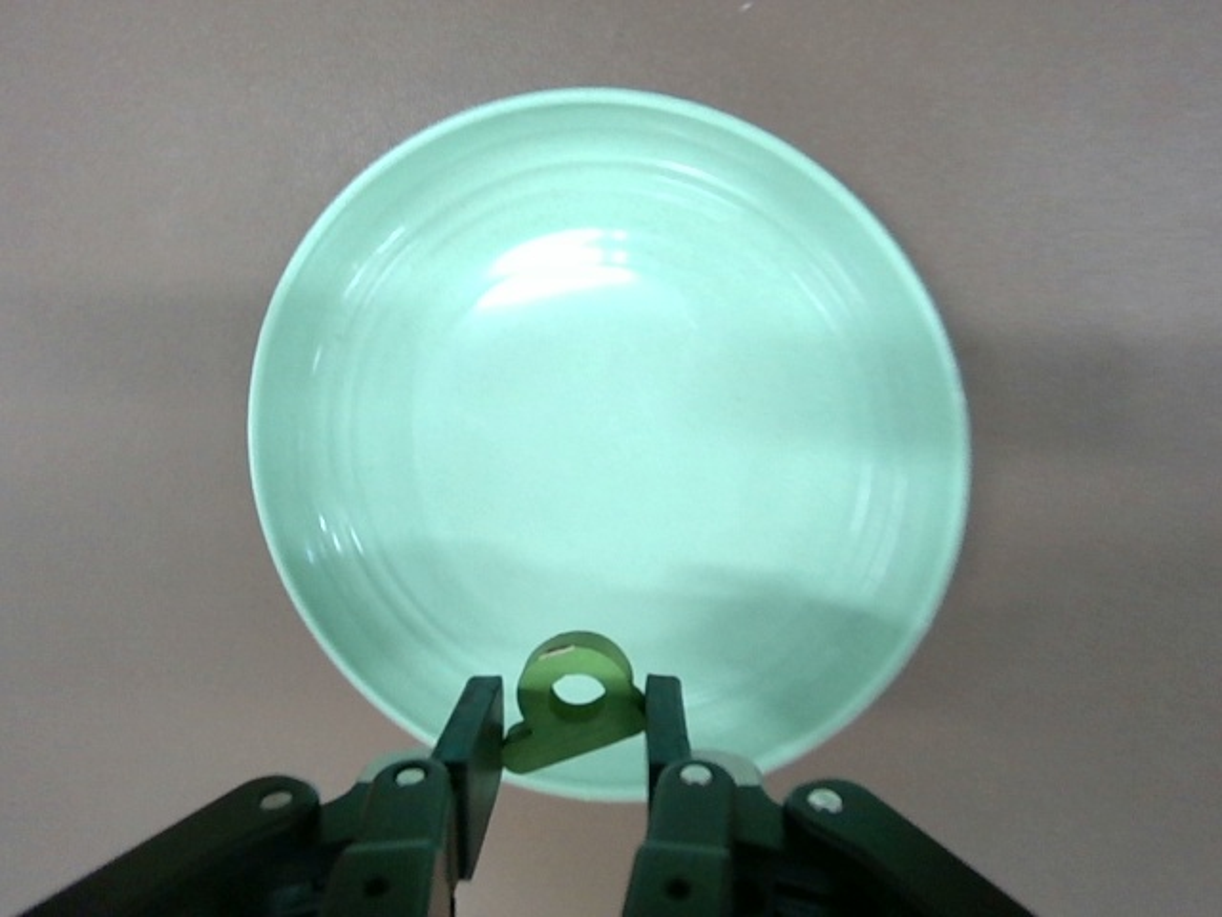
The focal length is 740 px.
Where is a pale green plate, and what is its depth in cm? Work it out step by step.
Pixel: (611, 423)
Edges: (251, 390), (968, 455)
Size in pixels = √((968 - 251)² + (455 - 390)²) = 720 px
Physical size ≈ 19.5 cm
Depth = focal length · physical size / size in pixels = 740 · 19.5 / 720 = 20.0 cm
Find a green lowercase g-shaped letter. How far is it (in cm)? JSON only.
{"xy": [569, 694], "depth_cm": 16.1}
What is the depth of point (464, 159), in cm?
19.5
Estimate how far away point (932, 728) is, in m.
0.235
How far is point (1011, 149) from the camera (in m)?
0.192
